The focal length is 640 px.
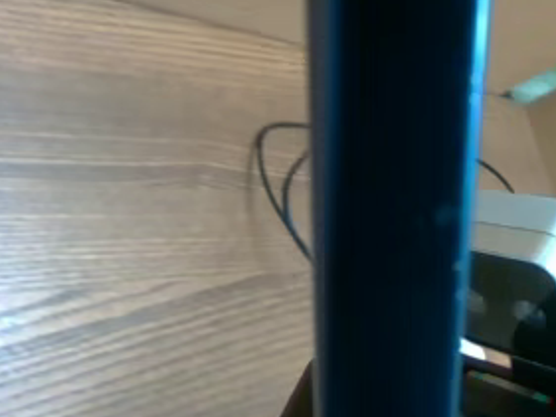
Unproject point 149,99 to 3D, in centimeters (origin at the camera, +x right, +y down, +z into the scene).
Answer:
(-10.6, -9.3, 56.7)

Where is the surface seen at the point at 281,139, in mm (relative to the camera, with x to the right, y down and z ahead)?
(6, -70, 648)

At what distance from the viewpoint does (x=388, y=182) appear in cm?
5.0

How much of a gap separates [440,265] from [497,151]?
0.908 m

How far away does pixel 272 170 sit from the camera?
0.624m

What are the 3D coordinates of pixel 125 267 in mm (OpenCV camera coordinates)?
(-109, 43, 503)

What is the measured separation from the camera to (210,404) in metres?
0.506

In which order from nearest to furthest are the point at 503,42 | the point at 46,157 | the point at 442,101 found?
1. the point at 442,101
2. the point at 46,157
3. the point at 503,42

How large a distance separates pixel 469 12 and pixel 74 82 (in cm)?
52.1

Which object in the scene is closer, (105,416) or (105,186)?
(105,416)

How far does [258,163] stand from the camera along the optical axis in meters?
0.616

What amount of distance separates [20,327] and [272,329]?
19.7 cm

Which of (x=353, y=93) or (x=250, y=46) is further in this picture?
(x=250, y=46)

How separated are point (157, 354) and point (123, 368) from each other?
0.027 metres

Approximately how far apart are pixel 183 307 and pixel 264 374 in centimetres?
8.9

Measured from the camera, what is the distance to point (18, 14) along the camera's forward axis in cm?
52.1

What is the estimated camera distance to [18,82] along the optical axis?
1.650 feet

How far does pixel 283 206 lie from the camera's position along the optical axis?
618 mm

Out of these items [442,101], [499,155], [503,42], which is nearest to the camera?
[442,101]

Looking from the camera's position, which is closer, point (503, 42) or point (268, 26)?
point (268, 26)

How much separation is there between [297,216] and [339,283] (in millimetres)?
571

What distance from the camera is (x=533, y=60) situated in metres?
0.891

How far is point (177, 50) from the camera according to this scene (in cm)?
60.3
